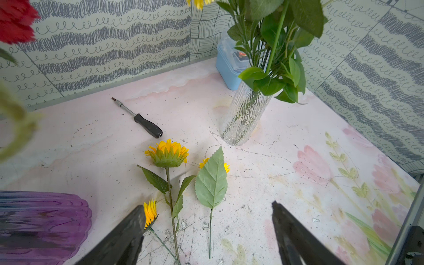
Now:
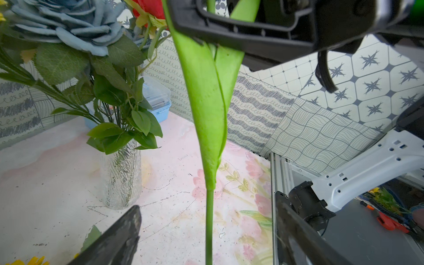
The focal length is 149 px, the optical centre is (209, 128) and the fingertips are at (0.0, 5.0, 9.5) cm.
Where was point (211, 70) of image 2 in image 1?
out of view
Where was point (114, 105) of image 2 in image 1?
[268, 48]
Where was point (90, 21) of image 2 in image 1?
out of view
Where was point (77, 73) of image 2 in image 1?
[277, 6]
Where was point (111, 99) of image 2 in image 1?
[272, 39]
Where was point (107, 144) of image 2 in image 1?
[260, 85]
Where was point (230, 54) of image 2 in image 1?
out of view
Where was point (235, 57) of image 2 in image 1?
out of view
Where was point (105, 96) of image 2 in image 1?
[268, 35]
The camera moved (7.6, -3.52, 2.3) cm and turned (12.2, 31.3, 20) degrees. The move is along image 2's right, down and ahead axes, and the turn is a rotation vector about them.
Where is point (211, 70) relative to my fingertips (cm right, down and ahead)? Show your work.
Match in image 1: out of view, so can't triangulate
Depth by eye ~ 7.6 cm
Right of the camera ~ 0.1 cm
Down from the camera ~ -2.8 cm
From the fingertips = (right, down, depth) - fingertips = (0.1, -2.8, 7.6) - (0.0, 5.0, 9.5) = (0.1, -7.8, -1.9) cm
Between the fingers? no
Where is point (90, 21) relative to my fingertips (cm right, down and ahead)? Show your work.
Match in image 1: out of view, so can't triangulate
Depth by eye ~ 14.4 cm
Right of the camera ~ -11.5 cm
Down from the camera ~ -9.7 cm
From the fingertips = (right, down, depth) - fingertips = (-11.5, -9.7, 14.4) - (0.0, 5.0, 9.5) = (-11.5, -14.7, 4.9) cm
Between the fingers? no
